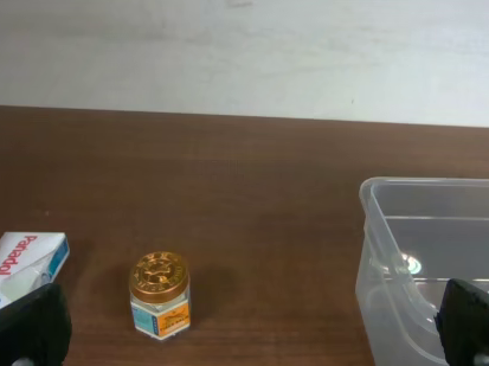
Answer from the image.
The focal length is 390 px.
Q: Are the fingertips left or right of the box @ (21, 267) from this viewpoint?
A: right
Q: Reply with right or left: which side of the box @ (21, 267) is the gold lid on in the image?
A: right
